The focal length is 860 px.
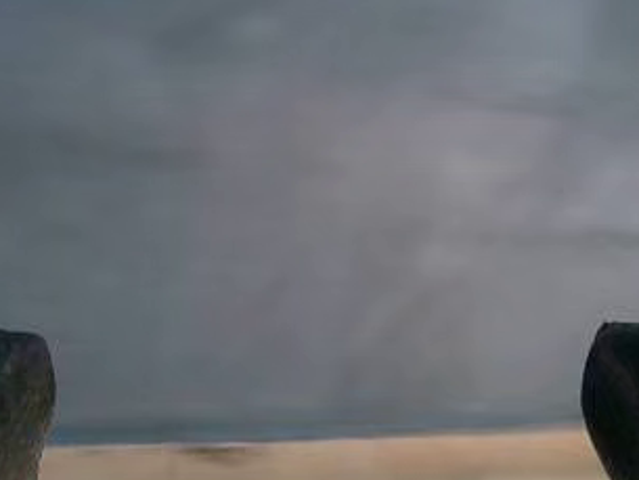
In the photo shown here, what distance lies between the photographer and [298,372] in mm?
869

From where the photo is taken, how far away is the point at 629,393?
0.287 feet

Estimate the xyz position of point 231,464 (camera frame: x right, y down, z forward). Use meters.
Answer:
(-0.097, 0.248, 0.928)

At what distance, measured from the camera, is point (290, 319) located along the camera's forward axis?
2.695 ft

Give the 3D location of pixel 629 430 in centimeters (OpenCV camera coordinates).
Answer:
(3.2, 2.0, 8.8)

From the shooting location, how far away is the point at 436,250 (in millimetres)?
809

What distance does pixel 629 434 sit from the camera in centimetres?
8.9

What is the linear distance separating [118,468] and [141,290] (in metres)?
0.24

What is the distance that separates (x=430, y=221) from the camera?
2.584 feet

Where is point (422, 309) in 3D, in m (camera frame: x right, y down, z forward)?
(0.100, 0.069, 0.848)

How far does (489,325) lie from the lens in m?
0.88

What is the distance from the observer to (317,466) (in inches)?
37.84

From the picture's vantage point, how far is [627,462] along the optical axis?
0.298 ft
